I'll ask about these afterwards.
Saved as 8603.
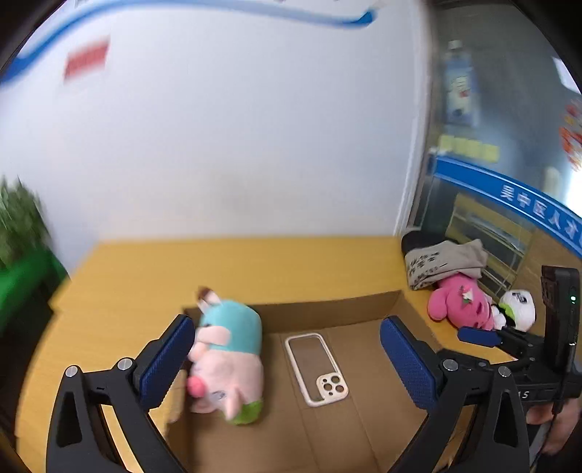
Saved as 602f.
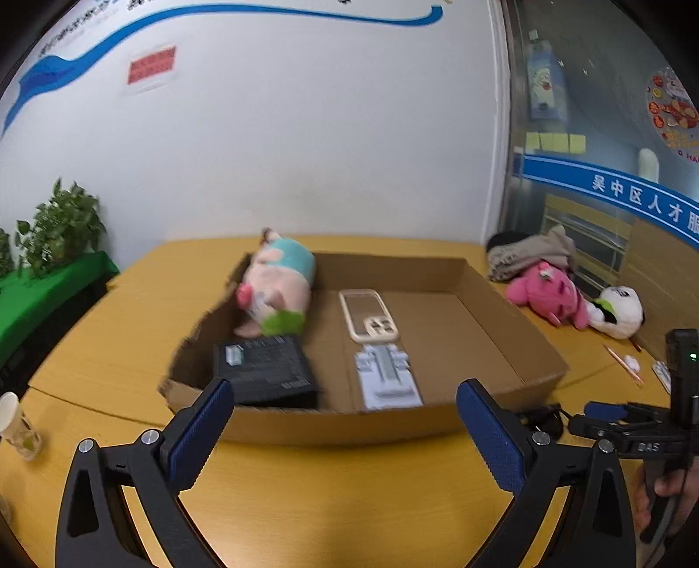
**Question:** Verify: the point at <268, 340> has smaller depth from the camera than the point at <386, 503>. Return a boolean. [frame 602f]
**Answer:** False

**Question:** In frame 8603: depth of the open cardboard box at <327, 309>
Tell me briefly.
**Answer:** Roughly 428 mm.

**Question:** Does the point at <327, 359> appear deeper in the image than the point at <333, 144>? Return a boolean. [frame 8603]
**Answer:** False

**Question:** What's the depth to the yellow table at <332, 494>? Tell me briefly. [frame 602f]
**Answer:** Roughly 193 mm.

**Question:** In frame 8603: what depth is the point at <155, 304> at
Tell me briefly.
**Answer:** Somewhere near 454 mm.

